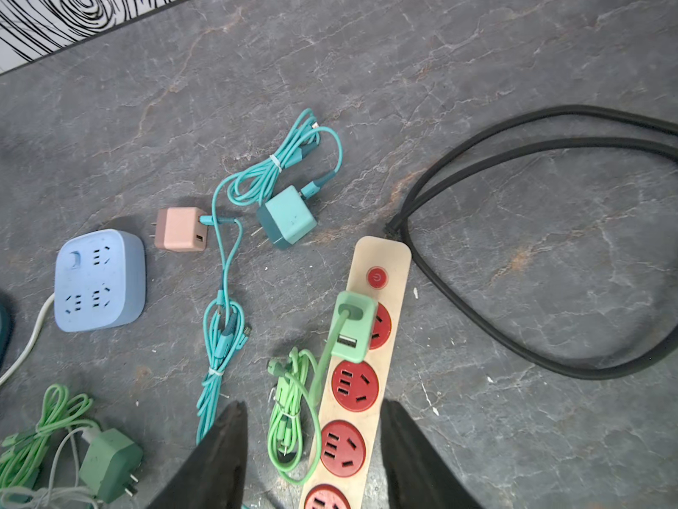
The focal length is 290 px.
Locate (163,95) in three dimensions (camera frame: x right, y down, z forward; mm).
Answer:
(-223, -188, 340)

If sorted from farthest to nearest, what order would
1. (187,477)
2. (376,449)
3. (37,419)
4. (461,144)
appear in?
(37,419) → (461,144) → (376,449) → (187,477)

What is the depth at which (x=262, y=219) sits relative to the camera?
263mm

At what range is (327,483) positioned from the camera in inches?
8.64

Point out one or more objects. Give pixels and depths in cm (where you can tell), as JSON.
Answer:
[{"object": "green adapter", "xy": [351, 325], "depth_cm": 18.5}, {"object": "power strip", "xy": [378, 260], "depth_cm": 23.7}, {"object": "green cable", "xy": [285, 409]}]

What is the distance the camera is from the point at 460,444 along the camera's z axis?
9.25 inches

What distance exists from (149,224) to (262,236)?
14.5cm

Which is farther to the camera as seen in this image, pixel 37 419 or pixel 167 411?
pixel 37 419

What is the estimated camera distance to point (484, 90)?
275mm

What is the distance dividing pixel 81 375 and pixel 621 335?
51.3 centimetres

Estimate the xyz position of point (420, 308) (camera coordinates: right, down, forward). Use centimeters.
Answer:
(6.9, 4.3, 25.5)

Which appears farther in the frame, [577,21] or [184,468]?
[577,21]

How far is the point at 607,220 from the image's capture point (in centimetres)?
24.3

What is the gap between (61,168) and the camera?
0.352m

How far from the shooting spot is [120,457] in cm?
25.4

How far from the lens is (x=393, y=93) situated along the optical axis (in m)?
0.289

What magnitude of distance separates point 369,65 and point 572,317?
0.278 meters

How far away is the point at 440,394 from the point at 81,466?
1.128 feet
